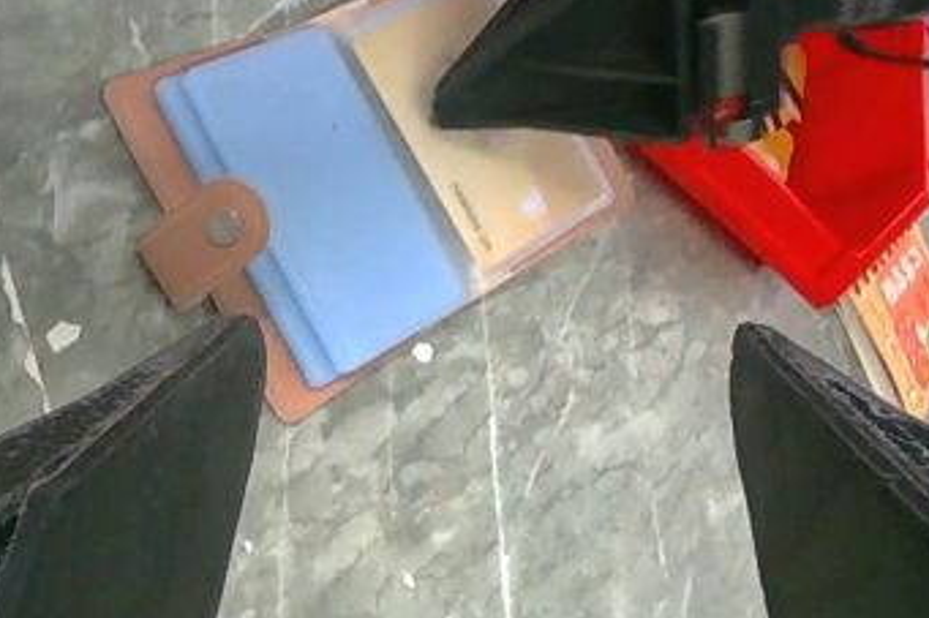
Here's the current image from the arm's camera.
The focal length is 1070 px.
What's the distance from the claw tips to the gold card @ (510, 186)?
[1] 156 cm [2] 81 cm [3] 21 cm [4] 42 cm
[3] 21 cm
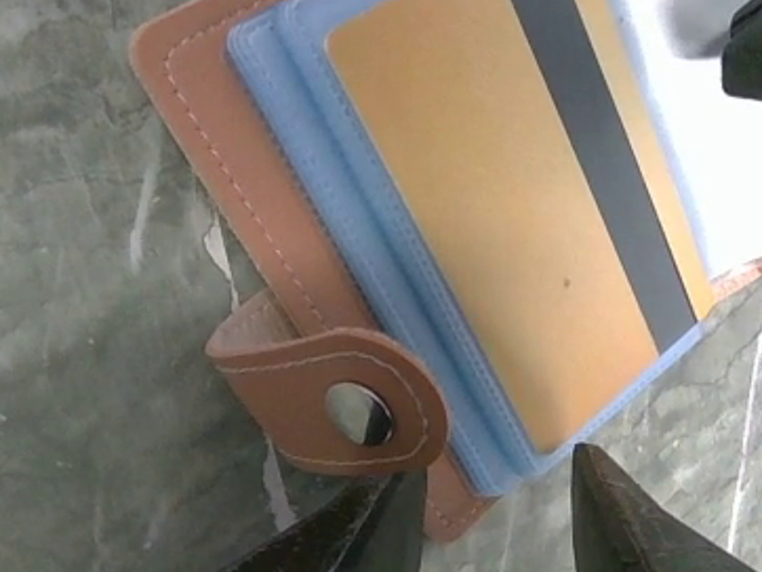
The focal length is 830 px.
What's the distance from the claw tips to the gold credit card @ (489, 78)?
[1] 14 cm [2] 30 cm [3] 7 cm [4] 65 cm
[3] 7 cm
